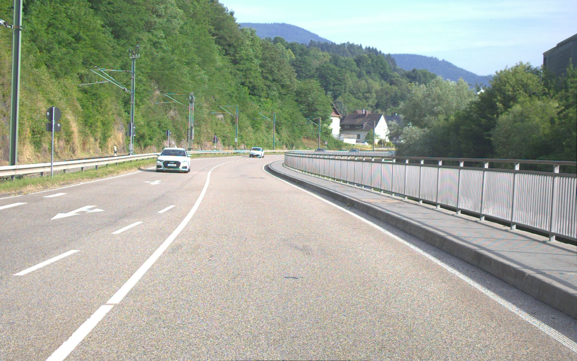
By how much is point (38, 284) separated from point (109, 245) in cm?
400

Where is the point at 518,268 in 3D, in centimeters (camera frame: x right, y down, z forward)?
(265, 103, 1175)

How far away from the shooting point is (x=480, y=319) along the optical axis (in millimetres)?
8870

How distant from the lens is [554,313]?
9.21 meters

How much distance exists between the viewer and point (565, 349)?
25.1 ft

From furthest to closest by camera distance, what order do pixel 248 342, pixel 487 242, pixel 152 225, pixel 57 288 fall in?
1. pixel 152 225
2. pixel 487 242
3. pixel 57 288
4. pixel 248 342

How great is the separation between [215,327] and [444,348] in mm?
1899

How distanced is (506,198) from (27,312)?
38.0 ft

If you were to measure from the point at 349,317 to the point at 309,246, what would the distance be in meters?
6.02

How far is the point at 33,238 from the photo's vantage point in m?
15.4

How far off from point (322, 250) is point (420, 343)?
6.64m

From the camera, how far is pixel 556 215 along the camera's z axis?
51.3 ft

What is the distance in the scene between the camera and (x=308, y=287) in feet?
35.3

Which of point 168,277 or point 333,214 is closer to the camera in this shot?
point 168,277

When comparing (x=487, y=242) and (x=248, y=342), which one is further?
(x=487, y=242)

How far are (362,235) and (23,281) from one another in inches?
288

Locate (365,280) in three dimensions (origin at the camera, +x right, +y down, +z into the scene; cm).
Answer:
(87, 114, 1134)

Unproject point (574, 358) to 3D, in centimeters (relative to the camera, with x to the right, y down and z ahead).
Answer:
(204, 128, 729)

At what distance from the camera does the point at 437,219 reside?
1836 cm

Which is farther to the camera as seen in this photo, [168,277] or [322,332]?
[168,277]

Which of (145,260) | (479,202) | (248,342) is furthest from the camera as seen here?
(479,202)

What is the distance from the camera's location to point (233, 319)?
8742 millimetres

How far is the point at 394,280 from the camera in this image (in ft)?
37.4
